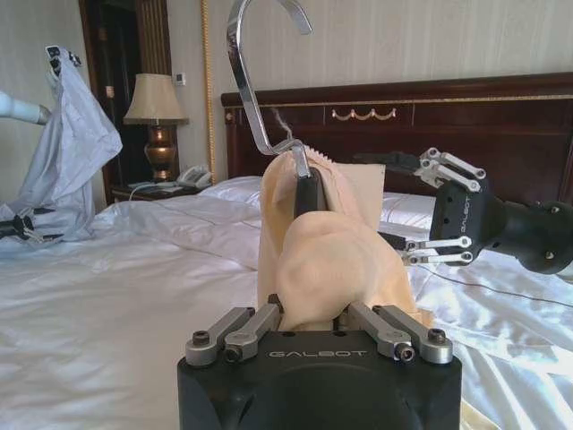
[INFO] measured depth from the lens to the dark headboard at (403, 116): 171.4 cm
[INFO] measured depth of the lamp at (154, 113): 231.9 cm
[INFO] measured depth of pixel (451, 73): 160.3 cm
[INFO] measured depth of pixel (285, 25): 202.0 cm
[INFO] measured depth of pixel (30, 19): 284.7 cm
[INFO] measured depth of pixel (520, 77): 141.6 cm
